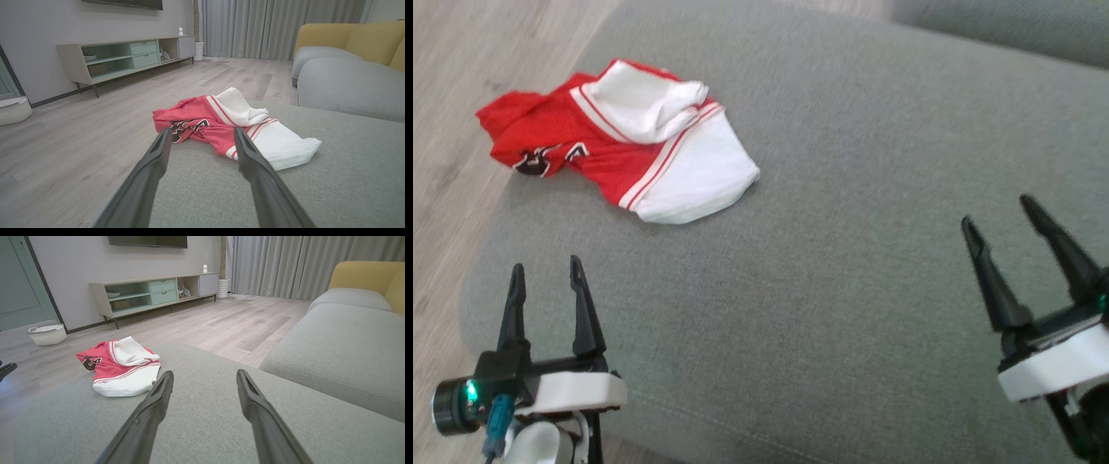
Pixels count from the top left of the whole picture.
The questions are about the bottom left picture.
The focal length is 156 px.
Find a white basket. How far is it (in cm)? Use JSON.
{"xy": [47, 334], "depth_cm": 151.0}
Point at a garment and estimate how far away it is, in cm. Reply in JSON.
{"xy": [122, 369], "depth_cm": 40.8}
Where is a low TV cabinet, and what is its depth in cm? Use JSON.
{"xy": [154, 294], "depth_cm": 206.4}
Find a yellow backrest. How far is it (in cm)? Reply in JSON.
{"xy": [363, 274], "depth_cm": 183.9}
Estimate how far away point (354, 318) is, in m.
0.782
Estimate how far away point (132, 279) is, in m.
1.871
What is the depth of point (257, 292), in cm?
353.9
